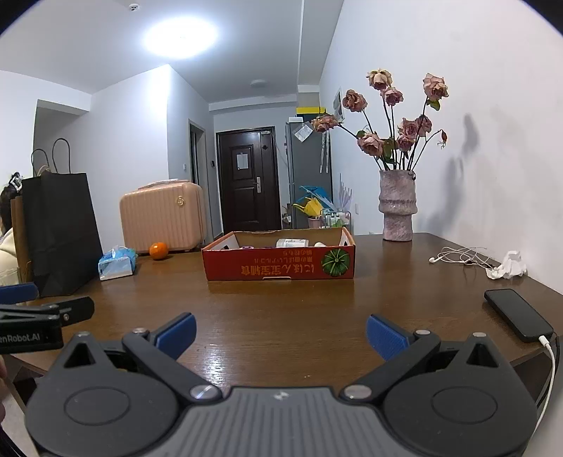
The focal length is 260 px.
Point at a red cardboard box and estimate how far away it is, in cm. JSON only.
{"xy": [225, 262], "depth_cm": 55.9}
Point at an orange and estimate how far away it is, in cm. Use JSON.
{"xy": [159, 249], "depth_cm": 78.3}
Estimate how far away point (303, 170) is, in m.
3.317
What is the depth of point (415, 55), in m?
0.761
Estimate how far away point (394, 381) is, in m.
0.059
